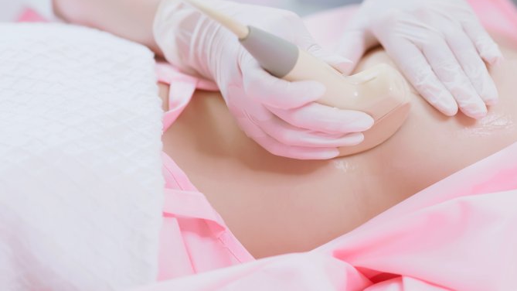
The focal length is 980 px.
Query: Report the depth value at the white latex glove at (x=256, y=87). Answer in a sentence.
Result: From the lens, the white latex glove at (x=256, y=87) is about 63.8 centimeters away.
